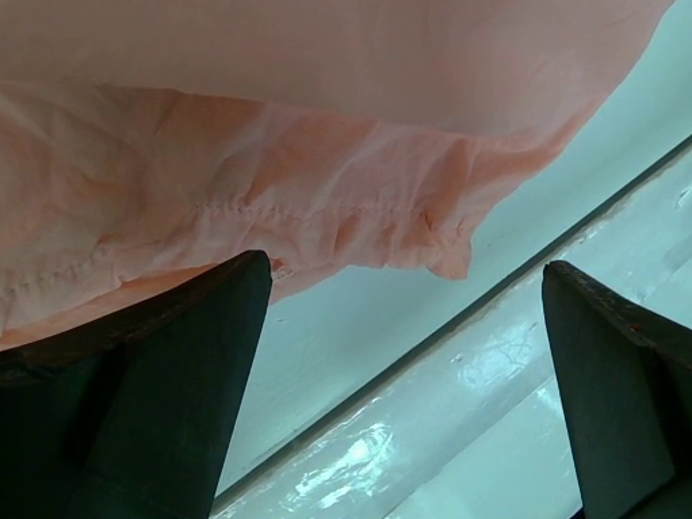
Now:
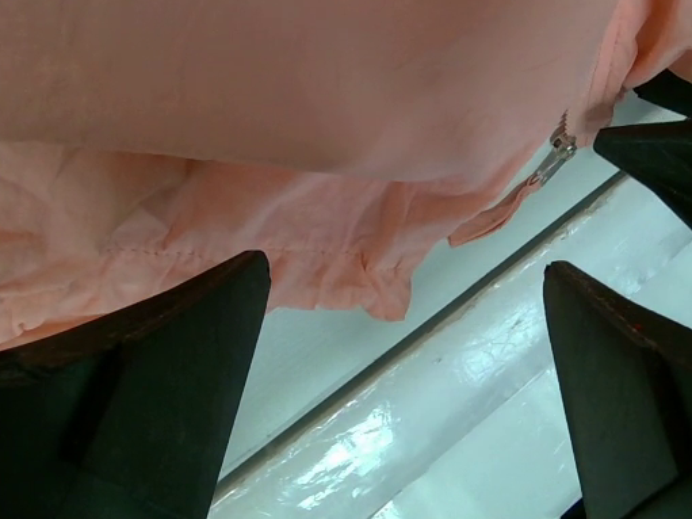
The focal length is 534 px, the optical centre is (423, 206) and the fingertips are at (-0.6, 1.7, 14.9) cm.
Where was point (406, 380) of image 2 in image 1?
[427, 378]
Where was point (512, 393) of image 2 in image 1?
[526, 395]
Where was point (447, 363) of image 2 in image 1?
[467, 363]
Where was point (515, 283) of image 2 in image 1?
[533, 286]
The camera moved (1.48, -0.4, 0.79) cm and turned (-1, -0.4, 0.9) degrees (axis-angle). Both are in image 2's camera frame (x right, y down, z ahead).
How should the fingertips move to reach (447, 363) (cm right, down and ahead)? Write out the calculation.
Same point in image 1: (467, 363)
Lens distortion: small
Without the rotation = (467, 363) rotated by (1, 0.4, -0.9) degrees = (473, 352)
Shift in x = 473 - 447 = 26 px
Pixels from centre = 473 - 423 = 50 px
Depth = (focal length * move right - pixels from centre * move ahead) / shift = (534 * 1.48 - 50 * 0.79) / 26 = (790.32 - 39.5) / 26 = 750.82 / 26 = 28.9 cm
Right of the camera = (x - centre x) * depth / focal length = (447 - 423) * 28.9 / 534 = 1.3 cm
Down from the camera = (y - centre y) * depth / focal length = (363 - 206) * 28.9 / 534 = 8.5 cm
Offset = (right, down, depth) - fingertips = (1.3, 8.5, 28.9) - (-0.6, 1.7, 14.9) = (1.9, 6.8, 14.0) cm
Would the fingertips close on that exact spot? no
